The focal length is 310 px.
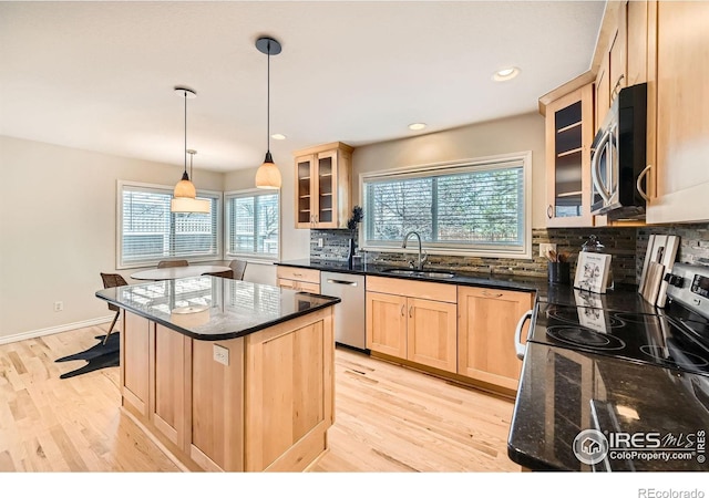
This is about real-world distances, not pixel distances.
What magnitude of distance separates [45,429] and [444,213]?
3585mm

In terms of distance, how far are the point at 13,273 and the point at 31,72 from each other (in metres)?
2.69

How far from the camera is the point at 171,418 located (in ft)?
5.60

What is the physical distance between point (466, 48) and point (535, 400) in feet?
6.08

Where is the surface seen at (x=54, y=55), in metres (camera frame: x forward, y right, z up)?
(1.85, -1.81, 1.17)

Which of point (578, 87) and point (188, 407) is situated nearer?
point (188, 407)

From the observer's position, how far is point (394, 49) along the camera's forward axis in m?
1.78

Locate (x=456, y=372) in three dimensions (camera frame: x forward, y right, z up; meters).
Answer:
(2.58, 0.87, -1.04)

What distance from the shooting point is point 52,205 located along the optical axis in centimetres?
372

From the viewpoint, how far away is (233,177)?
17.7 feet

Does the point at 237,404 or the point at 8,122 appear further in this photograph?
the point at 8,122

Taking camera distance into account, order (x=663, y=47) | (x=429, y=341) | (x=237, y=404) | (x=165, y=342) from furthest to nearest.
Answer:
(x=429, y=341) → (x=165, y=342) → (x=237, y=404) → (x=663, y=47)

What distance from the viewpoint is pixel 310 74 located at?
2072mm

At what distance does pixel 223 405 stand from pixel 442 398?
1.68 m

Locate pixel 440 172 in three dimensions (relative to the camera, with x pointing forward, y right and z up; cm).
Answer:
(323, 91, 81)

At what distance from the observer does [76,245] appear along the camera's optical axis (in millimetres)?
3930

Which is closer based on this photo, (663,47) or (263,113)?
(663,47)

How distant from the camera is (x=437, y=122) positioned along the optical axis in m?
2.93

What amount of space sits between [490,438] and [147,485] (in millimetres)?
1885

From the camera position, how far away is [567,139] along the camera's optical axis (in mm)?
2174

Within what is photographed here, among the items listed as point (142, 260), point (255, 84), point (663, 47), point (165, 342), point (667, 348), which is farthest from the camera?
point (142, 260)

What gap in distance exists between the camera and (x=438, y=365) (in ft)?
8.79

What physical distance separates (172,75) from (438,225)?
264cm
